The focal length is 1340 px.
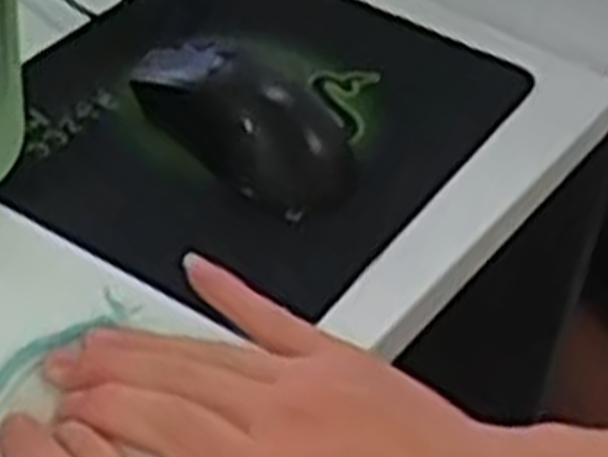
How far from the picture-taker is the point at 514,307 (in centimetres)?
119.9

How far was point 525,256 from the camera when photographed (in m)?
1.15

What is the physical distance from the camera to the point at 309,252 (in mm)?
584

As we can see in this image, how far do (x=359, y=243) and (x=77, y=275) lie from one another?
0.412ft

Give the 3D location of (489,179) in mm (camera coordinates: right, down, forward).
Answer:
(102, -27, 740)

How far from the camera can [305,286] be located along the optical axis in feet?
1.90

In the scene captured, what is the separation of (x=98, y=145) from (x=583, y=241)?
602 millimetres

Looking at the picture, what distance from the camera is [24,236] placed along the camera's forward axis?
1.839 feet

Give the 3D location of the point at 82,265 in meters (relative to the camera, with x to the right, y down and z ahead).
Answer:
(-0.090, 0.015, 0.547)

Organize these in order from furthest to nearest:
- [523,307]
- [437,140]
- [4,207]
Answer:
[523,307], [437,140], [4,207]

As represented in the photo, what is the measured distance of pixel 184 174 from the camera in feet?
1.96

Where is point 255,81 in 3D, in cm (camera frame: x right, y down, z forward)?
(-2.2, -6.6, 59.7)

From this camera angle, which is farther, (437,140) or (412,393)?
(437,140)

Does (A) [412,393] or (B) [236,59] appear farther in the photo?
(B) [236,59]

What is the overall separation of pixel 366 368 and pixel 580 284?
701 millimetres

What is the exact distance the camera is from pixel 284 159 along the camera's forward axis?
0.59 m

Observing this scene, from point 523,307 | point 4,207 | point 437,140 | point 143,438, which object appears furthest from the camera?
point 523,307

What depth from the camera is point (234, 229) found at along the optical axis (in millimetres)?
583

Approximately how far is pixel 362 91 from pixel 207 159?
4.10 inches

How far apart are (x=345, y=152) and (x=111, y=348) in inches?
6.17

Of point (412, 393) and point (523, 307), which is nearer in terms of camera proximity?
point (412, 393)

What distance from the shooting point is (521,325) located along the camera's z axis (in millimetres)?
1217

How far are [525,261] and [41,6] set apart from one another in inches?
23.34
